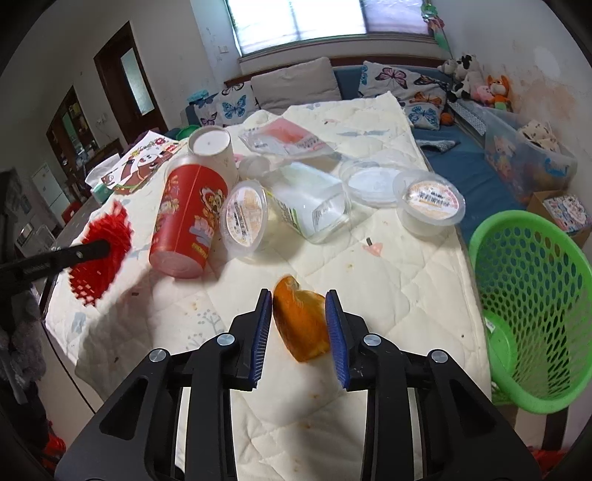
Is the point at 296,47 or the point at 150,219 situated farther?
the point at 296,47

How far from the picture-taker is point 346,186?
0.259 m

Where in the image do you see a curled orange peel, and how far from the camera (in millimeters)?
(302, 326), 114 millimeters

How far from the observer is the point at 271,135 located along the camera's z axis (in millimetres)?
263

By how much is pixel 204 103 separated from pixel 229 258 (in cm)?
185.1

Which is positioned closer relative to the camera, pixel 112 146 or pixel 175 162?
pixel 175 162

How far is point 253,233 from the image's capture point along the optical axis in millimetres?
193

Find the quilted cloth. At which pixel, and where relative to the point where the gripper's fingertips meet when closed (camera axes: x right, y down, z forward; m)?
(389, 278), offset (0.070, -0.006, 0.037)

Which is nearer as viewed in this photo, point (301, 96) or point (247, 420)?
point (247, 420)

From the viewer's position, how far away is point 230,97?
4.745 ft

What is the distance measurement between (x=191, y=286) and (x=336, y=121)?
0.414m

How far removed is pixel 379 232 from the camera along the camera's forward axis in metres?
0.200

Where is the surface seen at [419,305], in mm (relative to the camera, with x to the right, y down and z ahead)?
(89, 49, 144)

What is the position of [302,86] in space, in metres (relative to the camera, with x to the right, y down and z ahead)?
(0.029, -1.017, 1.286)

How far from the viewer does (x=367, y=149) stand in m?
0.319

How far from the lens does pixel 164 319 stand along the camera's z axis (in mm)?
180

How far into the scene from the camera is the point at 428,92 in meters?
1.055

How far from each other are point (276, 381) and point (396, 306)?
0.098m

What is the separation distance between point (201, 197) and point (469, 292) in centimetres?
25.1
